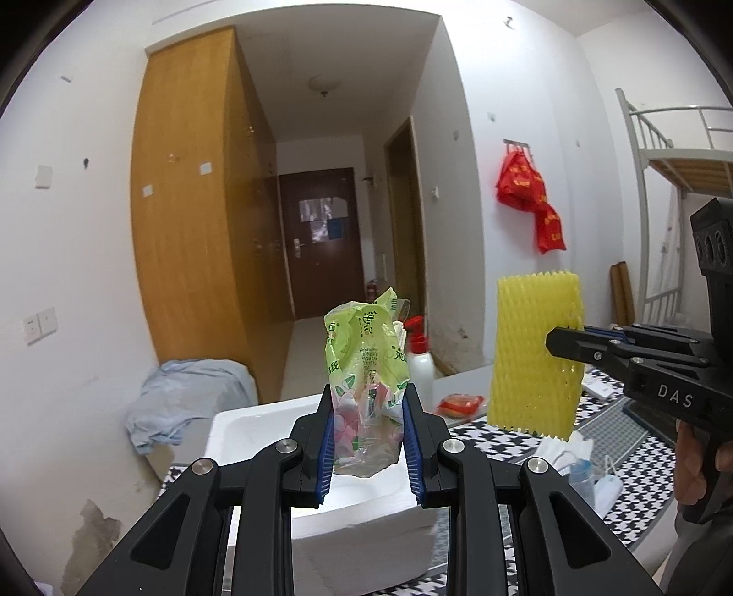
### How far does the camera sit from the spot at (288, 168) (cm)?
334.2 cm.

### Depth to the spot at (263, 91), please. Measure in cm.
179.5 cm.

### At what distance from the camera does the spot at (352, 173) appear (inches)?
138.8 in.

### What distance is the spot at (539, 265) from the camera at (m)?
1.439 m.

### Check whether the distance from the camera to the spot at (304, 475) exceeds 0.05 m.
Yes.

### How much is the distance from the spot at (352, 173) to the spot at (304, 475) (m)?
4.023 m.

